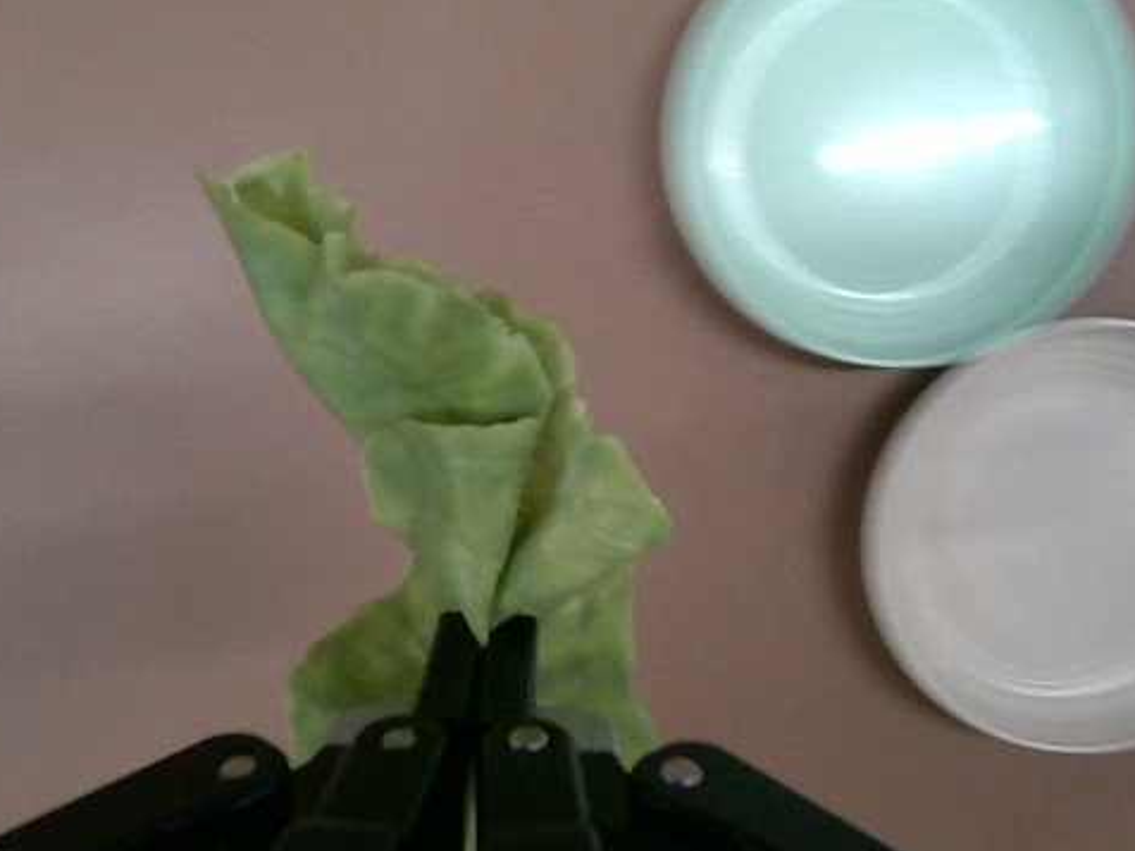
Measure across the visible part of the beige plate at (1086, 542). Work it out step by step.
Real size ≈ 20.1 cm
Opposite edges: (1078, 320), (1078, 752)
Size in the image = 752 - 320 = 432 px
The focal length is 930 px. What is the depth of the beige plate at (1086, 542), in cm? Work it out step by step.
Depth = focal length × real size / size in the image = 930 × 20.1 / 432 = 43.3 cm
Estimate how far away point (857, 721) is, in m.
0.44
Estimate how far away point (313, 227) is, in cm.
15.6
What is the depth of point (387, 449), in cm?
15.3
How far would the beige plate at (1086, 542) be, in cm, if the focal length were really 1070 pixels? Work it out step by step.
Depth = focal length × real size / size in the image = 1070 × 20.1 / 432 = 49.8 cm
